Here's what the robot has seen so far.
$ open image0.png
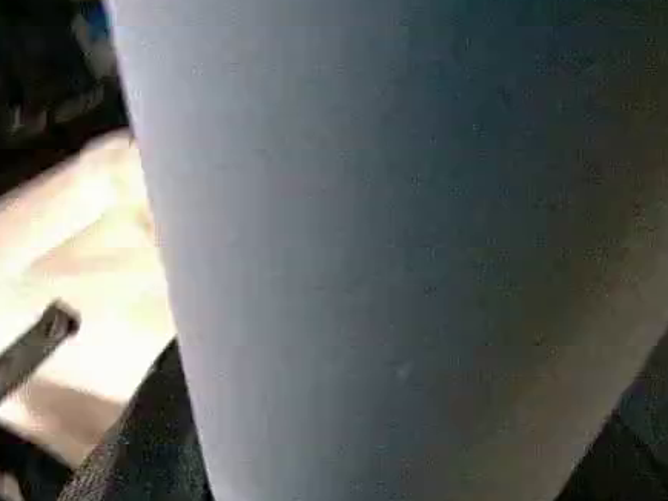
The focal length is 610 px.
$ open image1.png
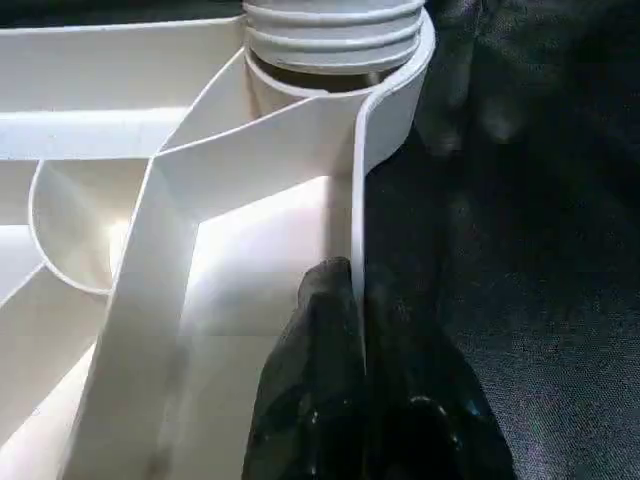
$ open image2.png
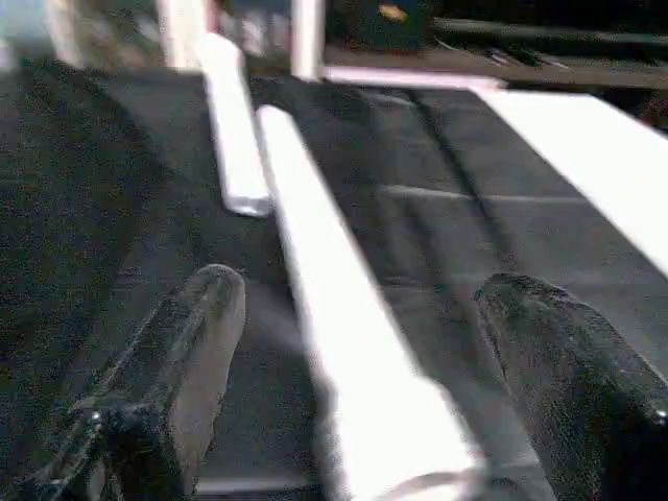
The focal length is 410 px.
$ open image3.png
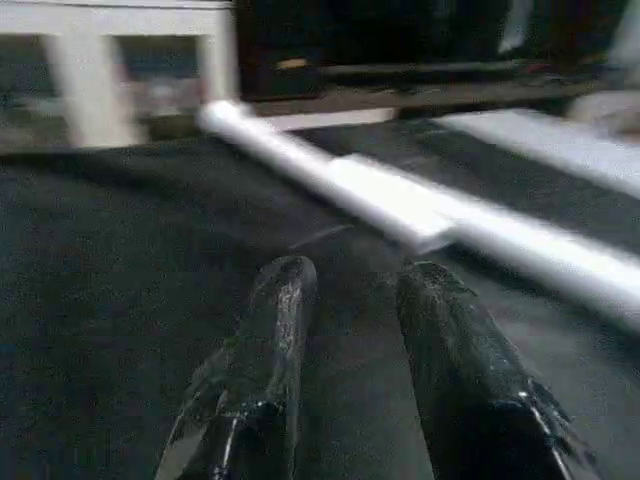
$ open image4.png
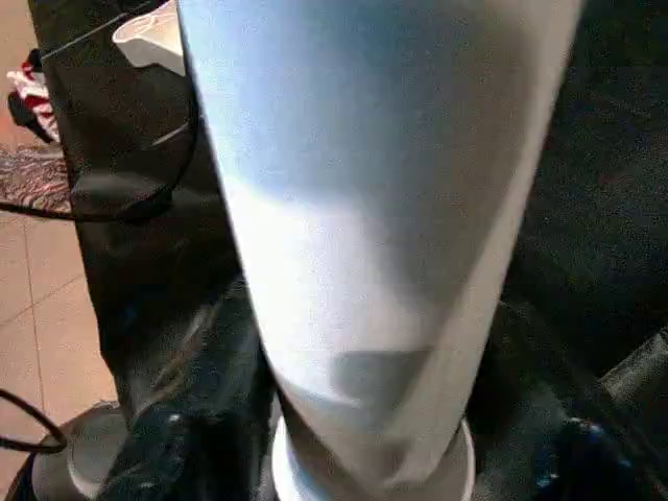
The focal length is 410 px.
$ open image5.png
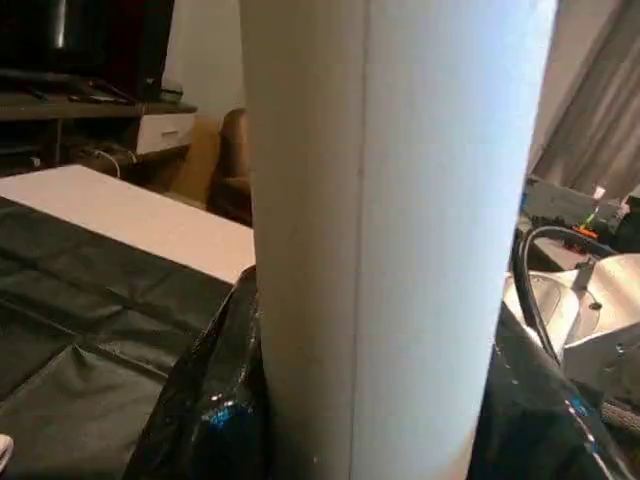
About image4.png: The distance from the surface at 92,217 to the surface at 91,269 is 2.3 inches.
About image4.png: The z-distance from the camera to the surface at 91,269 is 11.5 inches.
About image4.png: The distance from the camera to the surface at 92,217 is 12.9 inches.
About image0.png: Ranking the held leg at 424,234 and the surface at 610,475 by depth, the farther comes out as the surface at 610,475.
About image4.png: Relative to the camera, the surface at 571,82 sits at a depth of 10.4 inches.
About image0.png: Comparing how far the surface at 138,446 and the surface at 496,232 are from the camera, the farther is the surface at 138,446.
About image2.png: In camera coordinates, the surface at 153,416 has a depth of 2.1 inches.
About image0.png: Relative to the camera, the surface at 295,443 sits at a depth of 2.2 inches.
